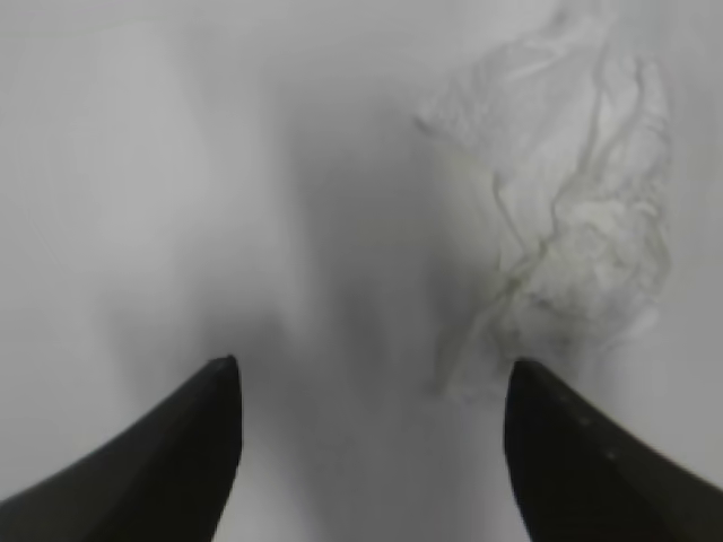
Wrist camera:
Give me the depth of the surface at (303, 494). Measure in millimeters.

about 182 mm

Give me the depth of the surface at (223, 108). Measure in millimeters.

about 150 mm

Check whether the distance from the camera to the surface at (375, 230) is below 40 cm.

yes

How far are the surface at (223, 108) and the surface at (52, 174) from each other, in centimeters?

about 4.9 cm

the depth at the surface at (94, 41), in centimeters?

about 14.3 cm

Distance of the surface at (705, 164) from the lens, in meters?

about 0.168 m

